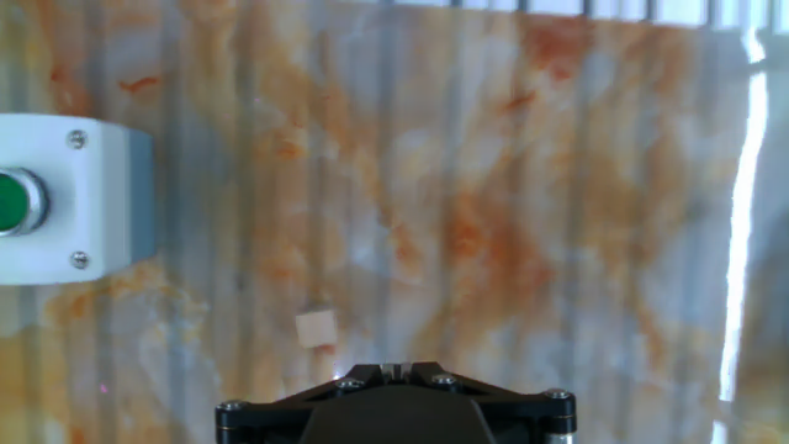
The estimated width of the small block at (316, 324) is 2.5cm.
The z-distance from the camera to the small block at (316, 324) is 35.8cm.
